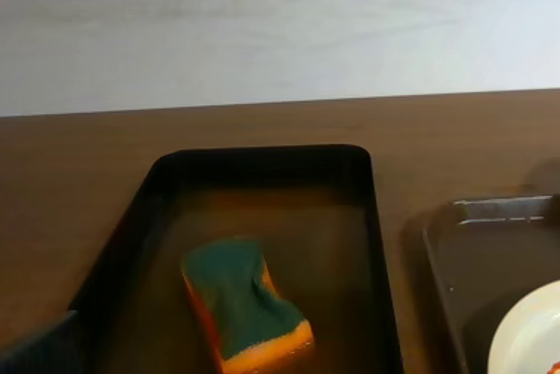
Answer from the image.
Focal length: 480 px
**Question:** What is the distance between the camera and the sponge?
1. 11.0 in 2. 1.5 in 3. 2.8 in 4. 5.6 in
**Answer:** 1

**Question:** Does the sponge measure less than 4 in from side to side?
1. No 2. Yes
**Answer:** 2

